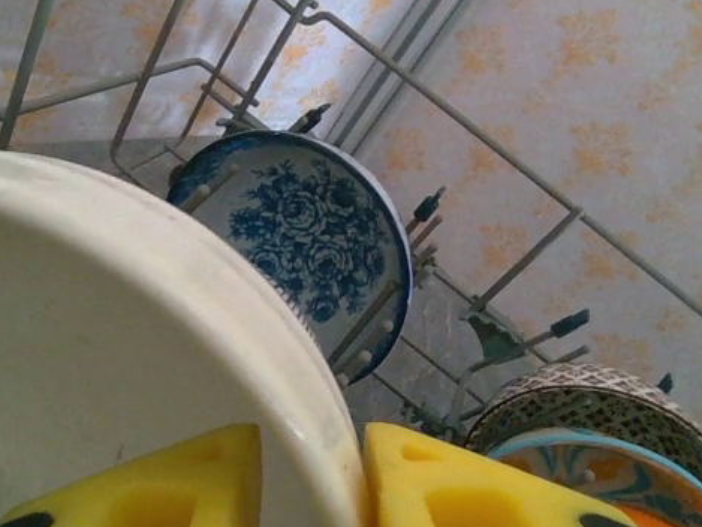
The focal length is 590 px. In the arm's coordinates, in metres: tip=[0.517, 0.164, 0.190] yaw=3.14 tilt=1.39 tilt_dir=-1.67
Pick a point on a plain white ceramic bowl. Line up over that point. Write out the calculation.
Plain white ceramic bowl: at (24, 327)
Going straight down, the gripper lands at: (316, 451)
Offset right in the picture ≈ -0.050 m
Offset up in the picture ≈ 0.027 m
Picture right, in the arm's axes = (cos(yaw), sin(yaw)) = (cos(3.14), sin(3.14)) = (-1.000, 0.002)
Picture up, in the arm's axes = (-sin(yaw), cos(yaw)) = (-0.002, -1.000)
Move = offset right × picture right + offset up × picture up = -0.050 × (-1.000, 0.002) + 0.027 × (-0.002, -1.000) = (0.050, -0.027) m
New position = tip + move = (0.517, 0.164) + (0.050, -0.027) = (0.567, 0.137) m
Distance to move = √(0.050² + (-0.027)²) = 0.057 m
Lined up already (within 0.02 m)? 0.057 ≥ 0.02, so no
